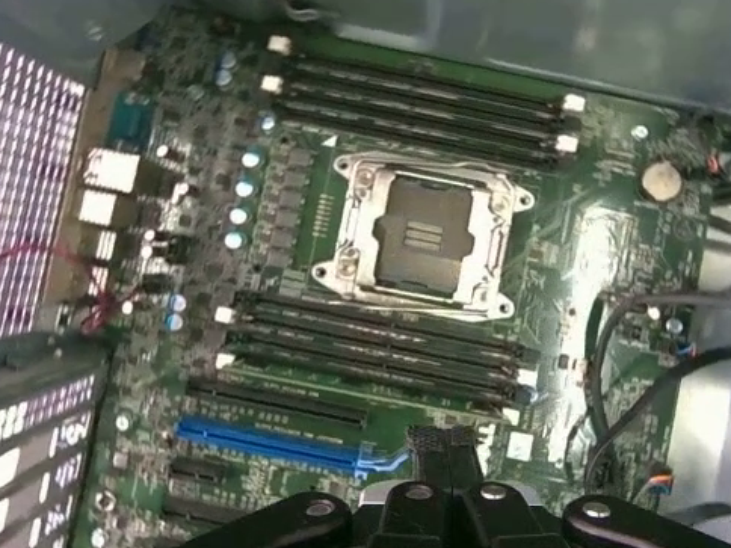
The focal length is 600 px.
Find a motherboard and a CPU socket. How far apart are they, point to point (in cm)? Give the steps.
Motherboard: at (379, 242), depth ≈ 30.2 cm
CPU socket: at (423, 234), depth ≈ 30.2 cm
Offset in the image plane ≈ 2.3 cm
Depth offset = 30.2 − 30.2 = 0.0 cm
Straight-line distance = √(offset in the image plane² + depth offset²) = √(2.3² + 0.0²) = 2.3 cm
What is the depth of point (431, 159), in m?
0.304
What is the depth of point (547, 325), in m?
0.303
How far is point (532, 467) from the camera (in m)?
0.300
